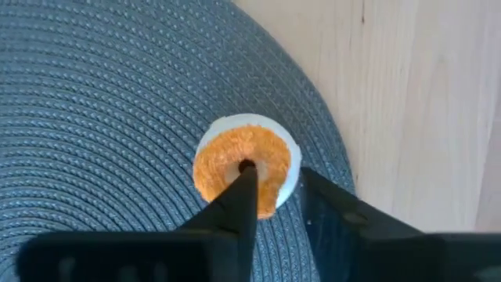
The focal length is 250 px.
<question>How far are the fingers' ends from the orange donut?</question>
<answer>0.023 metres</answer>
